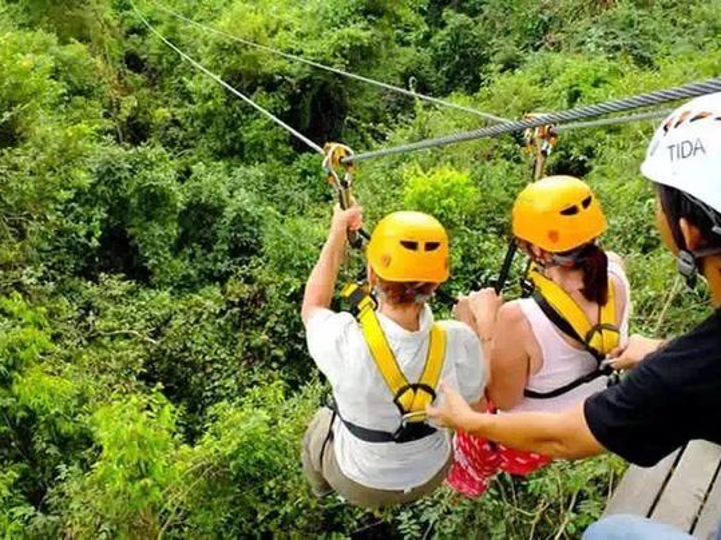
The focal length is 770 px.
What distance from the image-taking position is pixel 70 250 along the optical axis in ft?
24.2

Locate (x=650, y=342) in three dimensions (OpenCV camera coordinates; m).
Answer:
(0.88, 0.22, 2.32)

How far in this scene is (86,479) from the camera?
362cm

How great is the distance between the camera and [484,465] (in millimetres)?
2689

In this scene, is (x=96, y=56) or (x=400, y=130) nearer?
(x=400, y=130)

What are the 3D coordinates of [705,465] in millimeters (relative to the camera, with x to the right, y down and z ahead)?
(1333, 757, 2959)

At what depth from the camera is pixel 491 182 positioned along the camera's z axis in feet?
22.7

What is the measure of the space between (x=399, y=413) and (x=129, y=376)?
152 inches

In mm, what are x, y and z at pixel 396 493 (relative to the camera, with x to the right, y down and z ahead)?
(121, 750, 2563)

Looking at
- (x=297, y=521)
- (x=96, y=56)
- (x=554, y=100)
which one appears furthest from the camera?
(x=96, y=56)

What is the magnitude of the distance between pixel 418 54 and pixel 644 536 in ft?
36.4

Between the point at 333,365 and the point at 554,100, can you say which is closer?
the point at 333,365

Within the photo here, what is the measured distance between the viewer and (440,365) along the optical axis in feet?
7.47

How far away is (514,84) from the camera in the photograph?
8770 mm

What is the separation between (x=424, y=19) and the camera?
1313 cm

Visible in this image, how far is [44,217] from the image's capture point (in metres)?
6.38

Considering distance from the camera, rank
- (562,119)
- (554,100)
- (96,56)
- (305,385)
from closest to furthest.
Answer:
(562,119)
(305,385)
(554,100)
(96,56)

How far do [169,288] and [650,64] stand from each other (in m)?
6.54

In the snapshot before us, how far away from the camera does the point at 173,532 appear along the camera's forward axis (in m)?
3.61

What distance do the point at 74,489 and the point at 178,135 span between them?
787cm

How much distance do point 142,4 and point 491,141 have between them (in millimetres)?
7765

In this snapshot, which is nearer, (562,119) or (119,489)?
(562,119)

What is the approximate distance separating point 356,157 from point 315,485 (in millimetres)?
1264
